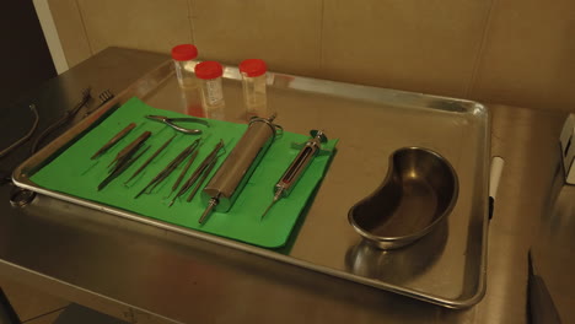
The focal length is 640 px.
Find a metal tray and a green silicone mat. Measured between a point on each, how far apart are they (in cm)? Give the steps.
Metal tray: pixel (349, 179), depth ≈ 89.9 cm
Green silicone mat: pixel (186, 214), depth ≈ 83.6 cm
Gap in the image plane ≈ 22.4 cm
Depth gap = 89.9 - 83.6 = 6.3 cm
Distance = √(gap in the image plane² + depth gap²) = √(22.4² + 6.3²) = 23.3 cm
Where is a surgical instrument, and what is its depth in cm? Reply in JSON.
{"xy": [238, 166], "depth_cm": 87.4}
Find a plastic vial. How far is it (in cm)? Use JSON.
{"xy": [254, 87], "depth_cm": 107.9}
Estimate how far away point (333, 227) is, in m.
0.83
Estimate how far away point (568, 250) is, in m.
0.81
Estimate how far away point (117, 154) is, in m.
0.94
